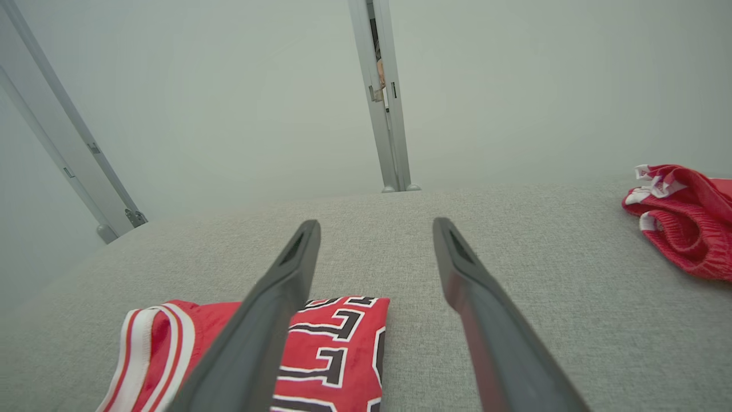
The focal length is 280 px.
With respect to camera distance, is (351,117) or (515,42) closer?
(515,42)

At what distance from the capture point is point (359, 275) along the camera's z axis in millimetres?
287

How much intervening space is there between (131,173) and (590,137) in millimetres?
1376

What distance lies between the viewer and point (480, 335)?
0.068 metres

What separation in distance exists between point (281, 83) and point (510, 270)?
2.196ft

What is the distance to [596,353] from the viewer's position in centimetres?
18.3

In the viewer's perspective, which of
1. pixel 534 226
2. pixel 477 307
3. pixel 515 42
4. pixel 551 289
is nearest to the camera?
pixel 477 307

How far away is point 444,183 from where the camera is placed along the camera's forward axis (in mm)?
736

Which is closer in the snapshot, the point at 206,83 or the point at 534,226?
the point at 534,226

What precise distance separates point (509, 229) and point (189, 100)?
87.0 cm

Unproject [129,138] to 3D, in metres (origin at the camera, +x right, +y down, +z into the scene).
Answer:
(-0.772, -0.218, 0.900)

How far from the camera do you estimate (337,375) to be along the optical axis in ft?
0.565

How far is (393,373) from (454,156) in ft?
1.925

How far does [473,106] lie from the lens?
630 millimetres

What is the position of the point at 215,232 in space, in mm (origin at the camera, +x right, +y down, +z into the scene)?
(-239, 44, 449)

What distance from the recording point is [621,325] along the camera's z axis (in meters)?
0.194

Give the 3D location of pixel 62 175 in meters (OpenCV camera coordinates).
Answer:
(-1.020, -0.097, 0.901)

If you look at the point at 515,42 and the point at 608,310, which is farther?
the point at 515,42

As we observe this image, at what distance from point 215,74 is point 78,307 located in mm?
605

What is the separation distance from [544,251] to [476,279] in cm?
24.0

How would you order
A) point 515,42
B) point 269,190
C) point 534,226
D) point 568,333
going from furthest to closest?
point 269,190 → point 515,42 → point 534,226 → point 568,333

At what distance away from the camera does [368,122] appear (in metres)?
0.704

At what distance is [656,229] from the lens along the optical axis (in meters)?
0.254
